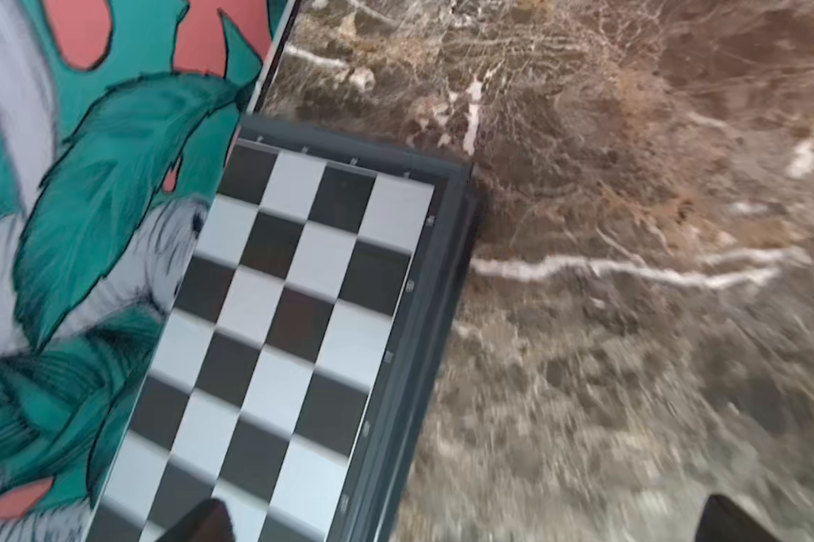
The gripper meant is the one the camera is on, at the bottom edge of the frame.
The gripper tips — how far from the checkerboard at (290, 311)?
approx 135 mm
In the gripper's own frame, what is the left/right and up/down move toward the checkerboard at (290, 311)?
73 mm to the left, then 26 mm down
